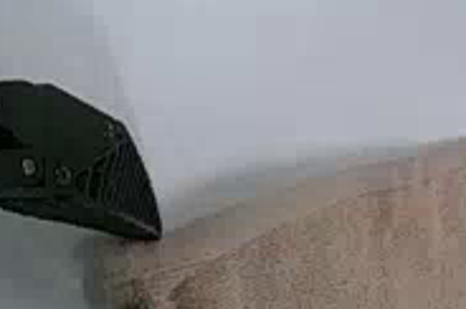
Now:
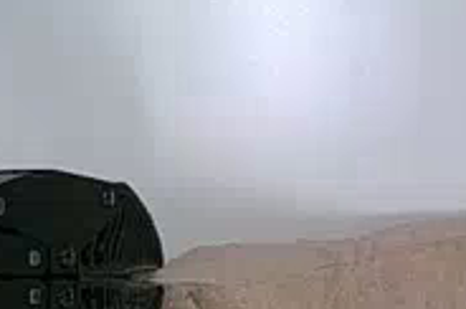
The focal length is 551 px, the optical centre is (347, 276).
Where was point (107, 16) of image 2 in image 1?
out of view
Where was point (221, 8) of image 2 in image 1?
out of view
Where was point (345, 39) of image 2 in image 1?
out of view
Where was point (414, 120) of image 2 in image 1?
out of view
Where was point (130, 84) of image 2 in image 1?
out of view
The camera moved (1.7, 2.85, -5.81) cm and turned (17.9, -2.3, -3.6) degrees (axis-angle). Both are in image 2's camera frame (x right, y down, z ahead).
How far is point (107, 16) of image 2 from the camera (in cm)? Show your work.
Same point in image 1: out of view, so can't triangulate
Estimated depth ≈ 25.8 cm
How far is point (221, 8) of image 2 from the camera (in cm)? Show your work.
Same point in image 1: out of view, so can't triangulate
Estimated depth ≈ 29.5 cm
